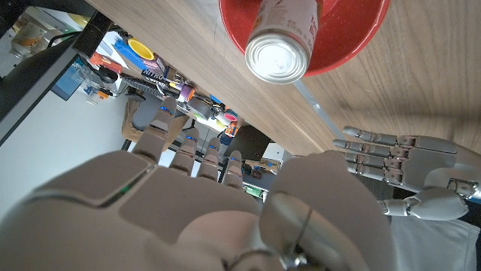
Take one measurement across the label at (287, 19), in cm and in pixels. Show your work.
Real span ≈ 5.7 cm
Edges: (259, 10), (317, 29)
Apparent span = √((317 − 259)² + (29 − 10)²) = 61 px
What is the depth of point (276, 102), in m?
0.429
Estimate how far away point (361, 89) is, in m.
0.298
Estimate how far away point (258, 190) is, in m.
2.033
